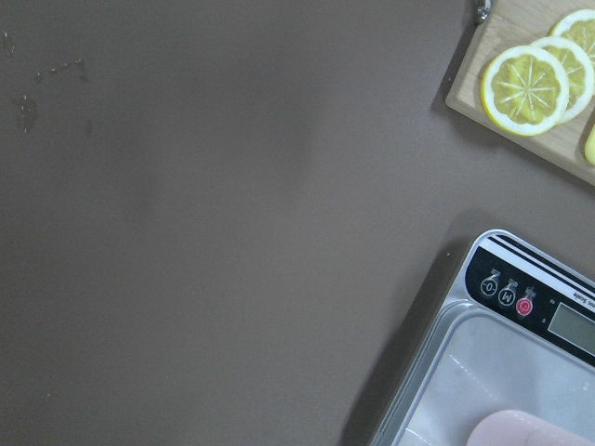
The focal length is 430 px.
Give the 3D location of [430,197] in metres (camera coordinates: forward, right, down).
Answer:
(0.299, 0.092, -0.019)

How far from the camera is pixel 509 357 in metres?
0.271

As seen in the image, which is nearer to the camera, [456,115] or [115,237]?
[115,237]

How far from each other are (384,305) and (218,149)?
15.3 cm

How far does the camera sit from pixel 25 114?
0.853ft

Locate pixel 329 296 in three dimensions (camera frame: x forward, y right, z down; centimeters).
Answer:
(29.0, 2.1, 4.8)

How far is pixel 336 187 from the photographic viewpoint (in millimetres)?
289

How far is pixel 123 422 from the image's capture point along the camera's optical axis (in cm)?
27.3

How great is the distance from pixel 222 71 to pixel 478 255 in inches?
8.03

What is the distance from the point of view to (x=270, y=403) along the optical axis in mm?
286

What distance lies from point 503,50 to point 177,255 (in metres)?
0.252

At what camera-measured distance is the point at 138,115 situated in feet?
0.885

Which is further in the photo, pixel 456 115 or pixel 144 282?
pixel 456 115

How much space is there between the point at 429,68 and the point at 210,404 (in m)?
0.269

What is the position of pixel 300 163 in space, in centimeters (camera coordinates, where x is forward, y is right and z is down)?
(28.5, 0.2, -4.1)

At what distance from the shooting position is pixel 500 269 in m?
0.285

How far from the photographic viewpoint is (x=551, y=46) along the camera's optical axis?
283 millimetres

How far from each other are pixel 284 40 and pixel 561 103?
187 millimetres

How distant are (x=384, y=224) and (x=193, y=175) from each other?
130mm

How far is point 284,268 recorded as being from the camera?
0.936 ft

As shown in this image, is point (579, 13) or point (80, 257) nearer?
point (80, 257)
